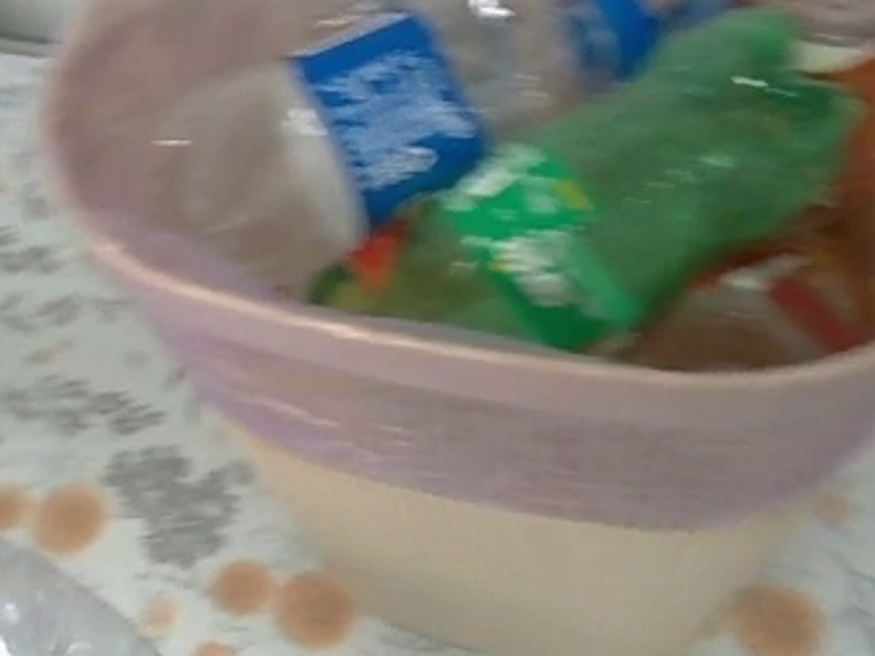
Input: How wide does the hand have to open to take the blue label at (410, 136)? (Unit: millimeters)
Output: Best guess: 40 millimeters.
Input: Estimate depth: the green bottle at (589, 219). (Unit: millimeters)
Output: Looks like 262 millimeters.
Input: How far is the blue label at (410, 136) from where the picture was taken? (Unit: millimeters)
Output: 285 millimeters, roughly.
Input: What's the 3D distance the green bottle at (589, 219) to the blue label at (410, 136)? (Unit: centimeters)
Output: That's roughly 5.7 centimeters.
